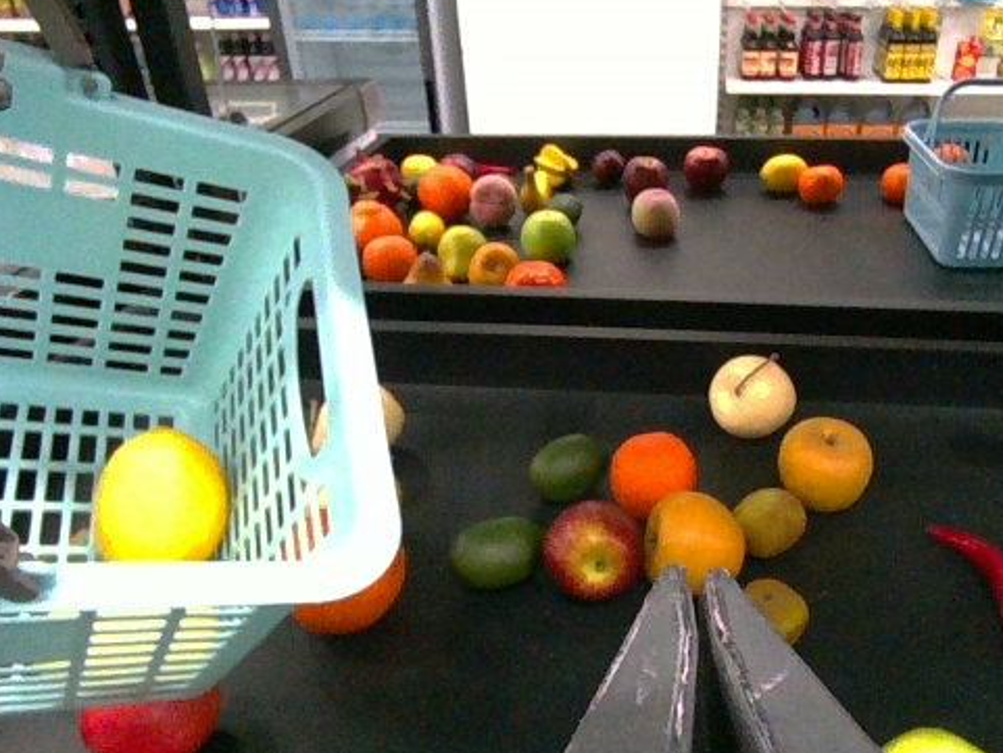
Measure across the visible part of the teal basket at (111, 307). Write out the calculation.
Actual span ≈ 30.5 cm
Opposite edges: (176, 111), (176, 695)
Apparent span = 695 − 111 = 584 px
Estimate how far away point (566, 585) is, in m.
0.668
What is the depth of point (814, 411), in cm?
93.2
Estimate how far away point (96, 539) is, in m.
0.443
